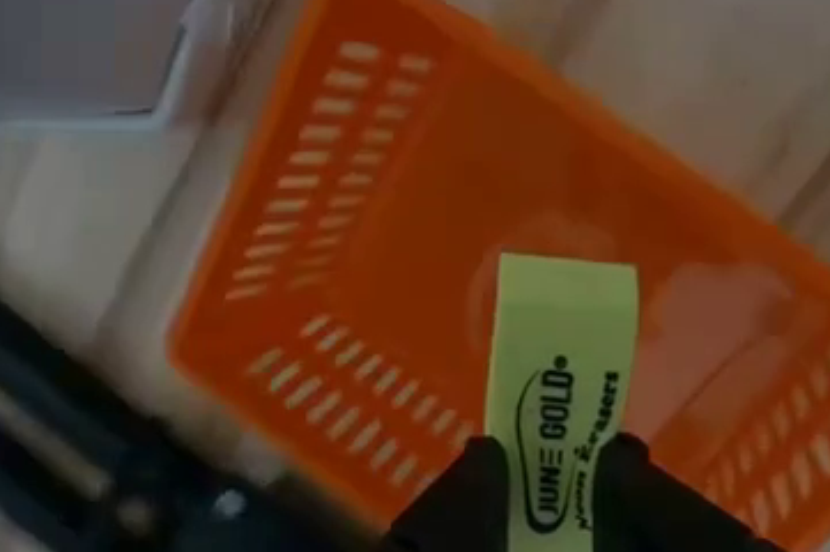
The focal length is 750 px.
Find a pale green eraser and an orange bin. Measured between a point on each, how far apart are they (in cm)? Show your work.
Pale green eraser: pixel (562, 419), depth ≈ 10.3 cm
Orange bin: pixel (362, 205), depth ≈ 21.3 cm
Offset in the image plane ≈ 6.9 cm
Depth offset = 21.3 - 10.3 = 11.0 cm
Distance = √(offset in the image plane² + depth offset²) = √(6.9² + 11.0²) = 13.0 cm
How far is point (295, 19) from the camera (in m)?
0.21
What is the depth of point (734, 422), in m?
0.21
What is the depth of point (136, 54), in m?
0.18
